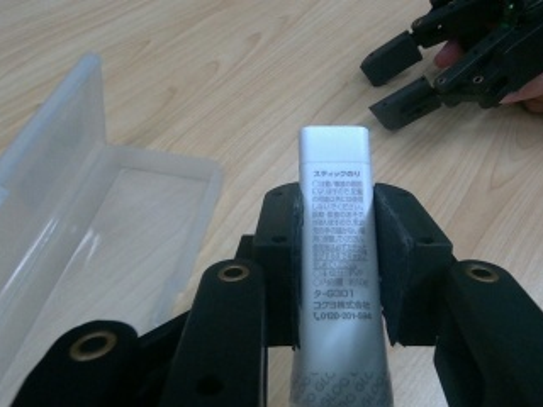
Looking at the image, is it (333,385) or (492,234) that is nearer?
(333,385)

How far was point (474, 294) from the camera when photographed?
63 millimetres

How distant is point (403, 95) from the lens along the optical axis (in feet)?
0.71

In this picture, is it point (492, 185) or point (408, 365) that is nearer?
point (408, 365)

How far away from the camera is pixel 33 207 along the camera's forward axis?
0.17 metres

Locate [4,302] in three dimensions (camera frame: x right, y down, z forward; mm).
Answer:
(-138, 51, 201)

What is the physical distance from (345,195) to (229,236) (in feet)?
0.42

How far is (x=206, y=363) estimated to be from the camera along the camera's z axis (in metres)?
0.05

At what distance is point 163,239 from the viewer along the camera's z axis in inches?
8.48

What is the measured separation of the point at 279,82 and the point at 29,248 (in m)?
0.19

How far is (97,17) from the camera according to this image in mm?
337

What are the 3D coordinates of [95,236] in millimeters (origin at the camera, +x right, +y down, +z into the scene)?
(-100, 19, 219)

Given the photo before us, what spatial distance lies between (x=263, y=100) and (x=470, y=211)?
16.1cm

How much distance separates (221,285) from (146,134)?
8.41 inches

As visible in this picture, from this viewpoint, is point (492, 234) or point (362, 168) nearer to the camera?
point (362, 168)

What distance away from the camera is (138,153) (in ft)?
0.76

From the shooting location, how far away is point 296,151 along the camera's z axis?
24.6cm
